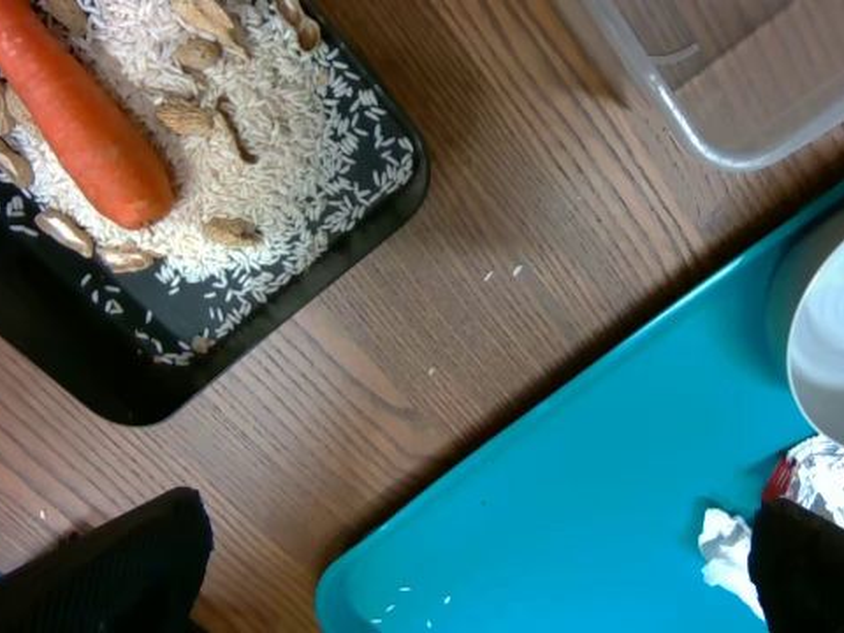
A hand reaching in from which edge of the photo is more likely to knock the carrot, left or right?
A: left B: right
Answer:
A
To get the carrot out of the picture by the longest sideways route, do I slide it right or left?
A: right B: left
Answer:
A
